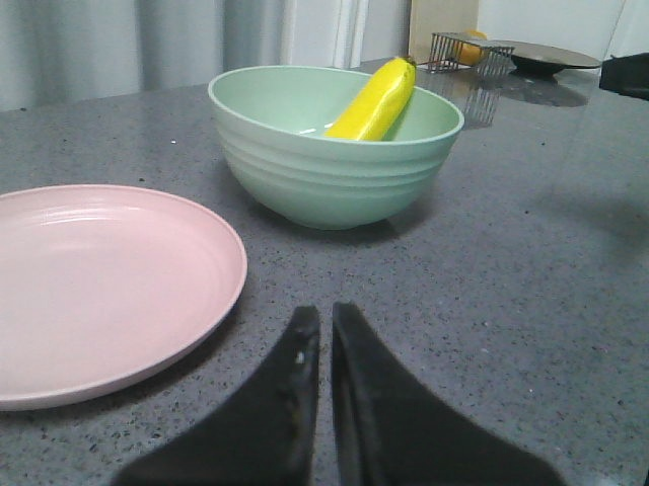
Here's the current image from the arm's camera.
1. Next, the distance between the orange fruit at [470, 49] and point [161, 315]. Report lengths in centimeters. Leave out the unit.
88.3
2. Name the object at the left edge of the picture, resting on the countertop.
a pink plate
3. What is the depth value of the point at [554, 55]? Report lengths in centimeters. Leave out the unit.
102.6
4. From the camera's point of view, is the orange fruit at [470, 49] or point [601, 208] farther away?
orange fruit at [470, 49]
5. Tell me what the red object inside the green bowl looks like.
it's yellow, not red, and elongated
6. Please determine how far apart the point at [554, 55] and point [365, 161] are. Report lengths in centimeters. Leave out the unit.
89.1
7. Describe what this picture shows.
A speckled dark grey countertop holds a pink plate and a pale green bowl with a yellow item in it, with a wire rack and a dark round dish in the background and dark gripper fingers at the edge of view.
